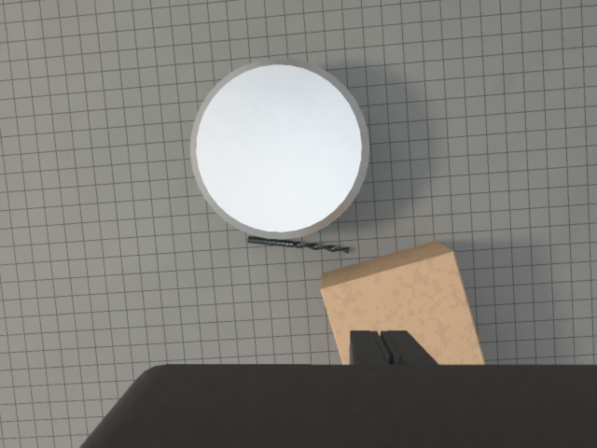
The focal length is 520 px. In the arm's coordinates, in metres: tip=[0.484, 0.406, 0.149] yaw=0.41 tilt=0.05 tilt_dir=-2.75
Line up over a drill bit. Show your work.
Drill bit: pixel (295, 244)
Where the gripper would land: (358, 285)
Gap right in the picture ~ -0.032 m
Gap up in the picture ~ 0.015 m
Picture right, in the arm's axes = (cos(yaw), sin(yaw)) = (cos(0.41), sin(0.41)) = (0.917, 0.399)
Picture up, in the arm's axes = (-sin(yaw), cos(yaw)) = (-0.399, 0.917)
Move = gap right * picture right + gap up * picture up = -0.032 * (0.917, 0.399) + 0.015 * (-0.399, 0.917) = (-0.035, 0.001) m
Goal = tip + move = (0.484, 0.406) + (-0.035, 0.001) = (0.449, 0.407) m
Distance to move = sqrt((-0.035)**2 + 0.001**2) = 0.035 m
Already lined up (within 0.02 m)? 0.035 >= 0.02, so no
